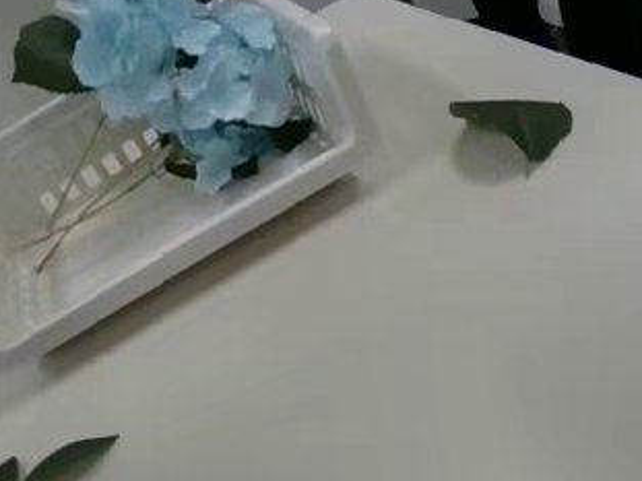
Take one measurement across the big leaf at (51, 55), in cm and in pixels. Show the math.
Physical size ≈ 6.4 cm
Endpoints: (51, 15), (51, 89)
Size in pixels = 89 − 15 = 74 px
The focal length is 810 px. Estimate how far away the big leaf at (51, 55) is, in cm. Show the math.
Depth = focal length × physical size / size in pixels = 810 × 6.4 / 74 = 70.1 cm
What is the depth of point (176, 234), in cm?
70.4
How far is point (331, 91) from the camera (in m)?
0.618
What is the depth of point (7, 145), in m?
0.794
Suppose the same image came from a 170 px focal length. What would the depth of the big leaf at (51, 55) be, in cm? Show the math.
Depth = focal length × physical size / size in pixels = 170 × 6.4 / 74 = 14.7 cm
